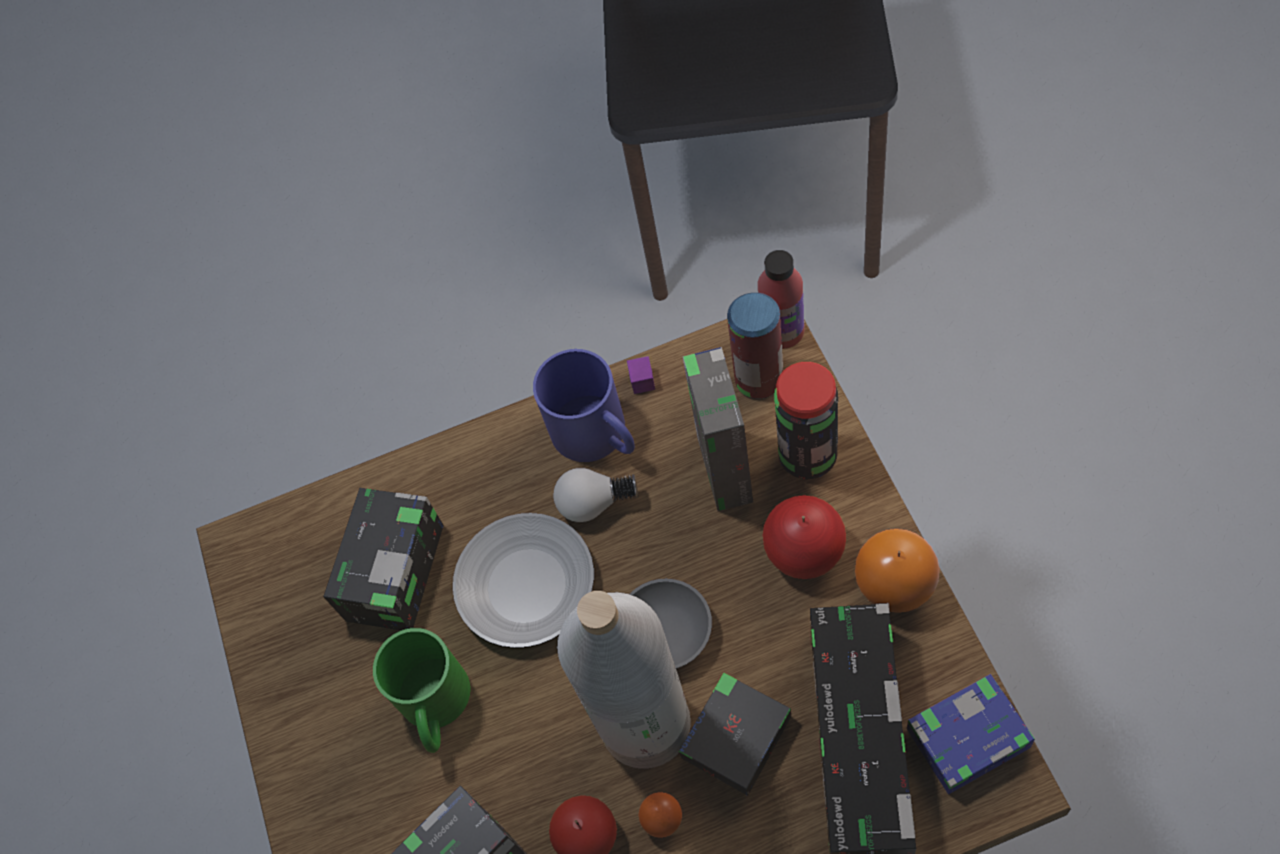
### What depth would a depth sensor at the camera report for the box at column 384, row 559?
1.33m

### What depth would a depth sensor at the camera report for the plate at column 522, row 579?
1.38m

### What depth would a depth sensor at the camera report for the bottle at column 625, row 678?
1.06m

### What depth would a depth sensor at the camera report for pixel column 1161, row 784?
1.92m

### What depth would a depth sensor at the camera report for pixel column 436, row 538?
1.41m

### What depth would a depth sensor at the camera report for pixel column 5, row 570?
2.33m

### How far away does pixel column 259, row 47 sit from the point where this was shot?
2.86m

